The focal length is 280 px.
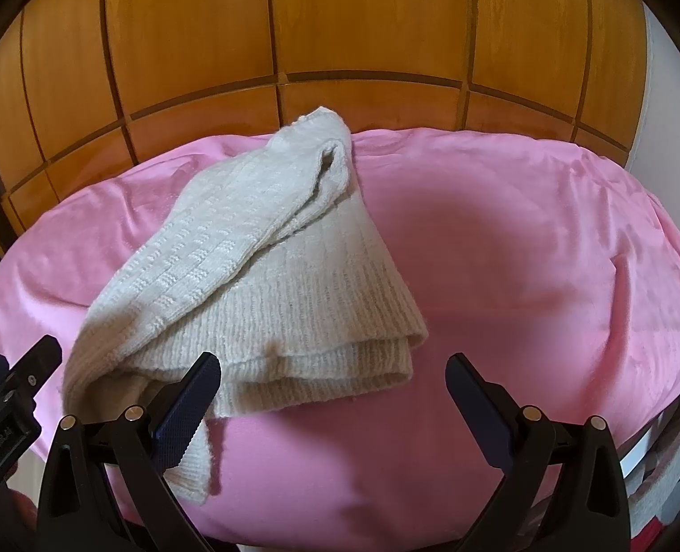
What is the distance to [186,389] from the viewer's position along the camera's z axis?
3.04 inches

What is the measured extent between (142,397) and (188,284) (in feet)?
0.331

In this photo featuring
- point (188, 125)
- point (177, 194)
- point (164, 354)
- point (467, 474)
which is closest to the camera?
point (467, 474)

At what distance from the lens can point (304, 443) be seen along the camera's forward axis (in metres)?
0.157

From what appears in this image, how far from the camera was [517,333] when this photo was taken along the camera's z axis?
0.209 meters

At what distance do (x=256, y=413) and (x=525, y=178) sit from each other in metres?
0.526

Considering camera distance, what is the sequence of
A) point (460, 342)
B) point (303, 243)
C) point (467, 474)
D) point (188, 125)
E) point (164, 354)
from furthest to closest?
point (188, 125) > point (303, 243) > point (460, 342) > point (164, 354) > point (467, 474)

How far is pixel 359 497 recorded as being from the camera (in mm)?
133

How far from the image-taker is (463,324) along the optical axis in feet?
0.708

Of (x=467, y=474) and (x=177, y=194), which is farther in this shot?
(x=177, y=194)

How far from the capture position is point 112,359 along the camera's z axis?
150mm

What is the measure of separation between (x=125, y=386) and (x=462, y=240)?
0.354 m

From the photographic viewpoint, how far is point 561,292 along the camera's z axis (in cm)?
23.5

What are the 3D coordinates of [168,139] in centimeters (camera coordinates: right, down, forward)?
(-38.0, -30.7, 47.6)

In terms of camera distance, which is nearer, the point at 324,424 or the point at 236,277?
the point at 324,424

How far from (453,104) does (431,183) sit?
279mm

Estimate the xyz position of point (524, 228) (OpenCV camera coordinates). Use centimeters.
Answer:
(24.6, -6.3, 30.4)

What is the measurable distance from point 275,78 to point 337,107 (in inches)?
5.40

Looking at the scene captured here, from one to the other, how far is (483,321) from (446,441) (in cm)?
10.9

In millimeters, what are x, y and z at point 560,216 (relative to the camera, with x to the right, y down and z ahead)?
(353, -97, 332)

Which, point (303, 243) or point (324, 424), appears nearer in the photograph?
point (324, 424)

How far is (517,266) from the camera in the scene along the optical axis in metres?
0.260

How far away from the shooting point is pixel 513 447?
55 mm
